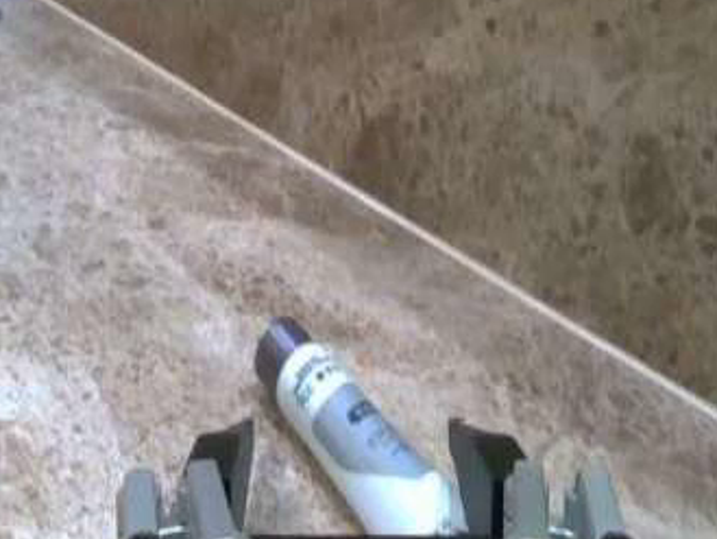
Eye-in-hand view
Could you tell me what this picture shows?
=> A white and grey bottle or tube with a dark cap lies on a mottled beige stone-like surface between two dark gripper fingers, with a pale line running diagonally between the lighter surface and a browner one.
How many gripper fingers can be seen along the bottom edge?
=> Two gripper fingers.
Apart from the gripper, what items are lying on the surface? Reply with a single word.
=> Bottle
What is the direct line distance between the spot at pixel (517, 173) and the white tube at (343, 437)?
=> 137 mm
